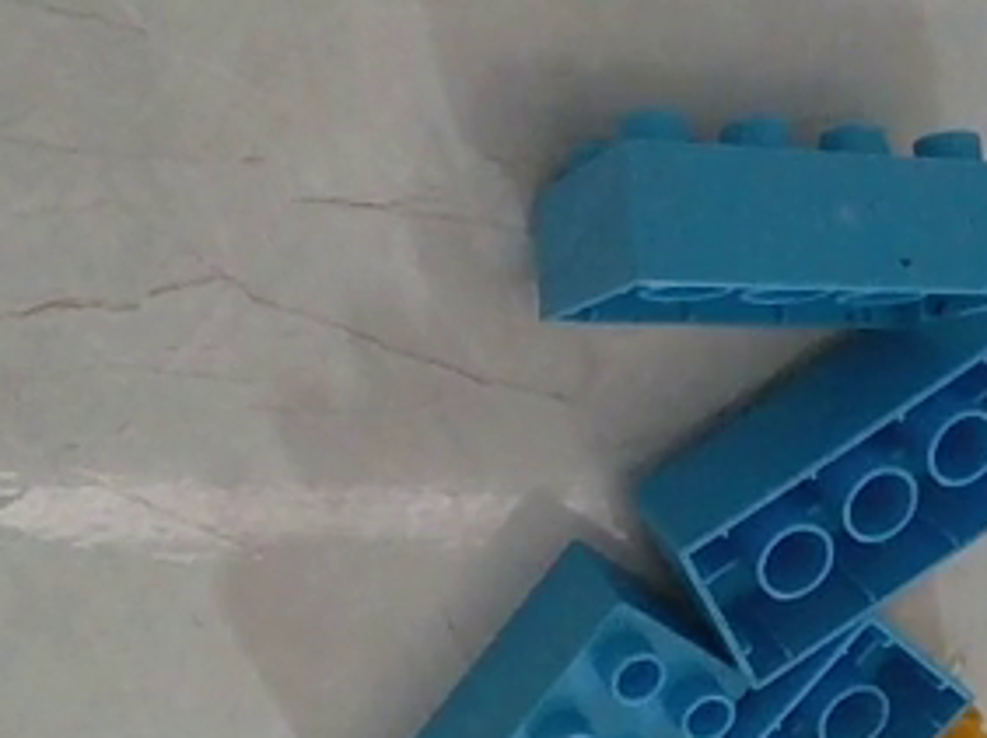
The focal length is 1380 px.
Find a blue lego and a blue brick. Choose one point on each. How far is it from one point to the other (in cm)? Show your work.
Blue lego: at (740, 232), depth ~ 17.7 cm
Blue brick: at (894, 445), depth ~ 21.5 cm
Gap in the image plane ~ 4.7 cm
Depth gap = 21.5 - 17.7 = 3.8 cm
Distance = sqrt(gap in the image plane**2 + depth gap**2) = sqrt(4.7**2 + 3.8**2) = 6.0 cm
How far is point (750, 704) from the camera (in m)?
0.221
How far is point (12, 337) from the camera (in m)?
0.190
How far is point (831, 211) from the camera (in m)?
0.182
